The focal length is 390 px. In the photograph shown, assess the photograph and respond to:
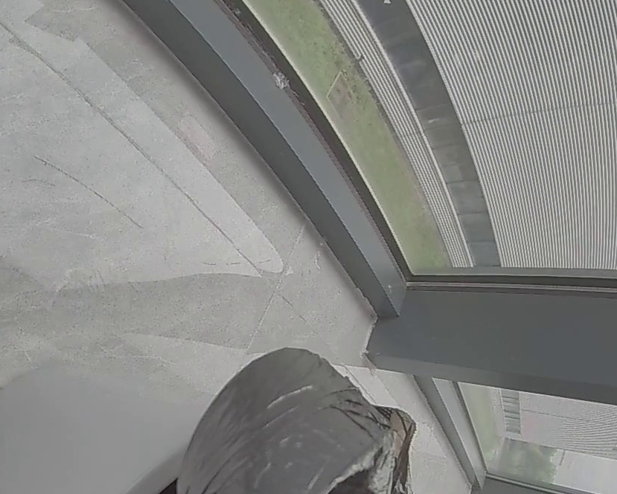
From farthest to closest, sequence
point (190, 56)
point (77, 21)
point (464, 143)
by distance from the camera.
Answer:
point (464, 143), point (190, 56), point (77, 21)

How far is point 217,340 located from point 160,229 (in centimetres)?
13.6

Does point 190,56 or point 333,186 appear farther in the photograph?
point 333,186

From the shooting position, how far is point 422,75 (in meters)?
0.431

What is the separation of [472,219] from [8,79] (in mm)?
582

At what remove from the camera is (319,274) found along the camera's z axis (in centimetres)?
55.8

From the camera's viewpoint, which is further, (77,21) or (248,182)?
(248,182)

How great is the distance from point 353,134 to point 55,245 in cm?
39.3

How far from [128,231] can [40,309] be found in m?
0.107

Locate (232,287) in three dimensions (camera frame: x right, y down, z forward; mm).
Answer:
(-83, 44, 422)

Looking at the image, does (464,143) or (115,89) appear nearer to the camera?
(115,89)

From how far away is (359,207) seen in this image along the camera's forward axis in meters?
0.573

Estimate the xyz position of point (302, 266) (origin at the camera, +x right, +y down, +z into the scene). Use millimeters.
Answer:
(-7, 26, 526)

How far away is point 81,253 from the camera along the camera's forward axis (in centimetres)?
28.5

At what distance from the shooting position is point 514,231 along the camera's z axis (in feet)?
1.851

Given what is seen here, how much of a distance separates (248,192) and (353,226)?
0.174 m

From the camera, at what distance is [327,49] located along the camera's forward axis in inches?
17.02

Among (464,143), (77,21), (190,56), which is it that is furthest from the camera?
(464,143)

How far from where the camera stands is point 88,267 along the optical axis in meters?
0.289

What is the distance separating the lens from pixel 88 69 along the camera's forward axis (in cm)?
30.0

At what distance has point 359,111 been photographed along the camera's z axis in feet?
1.618

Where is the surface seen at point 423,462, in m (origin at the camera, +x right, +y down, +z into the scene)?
(0.344, 0.562, 0.971)

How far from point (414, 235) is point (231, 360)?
371mm
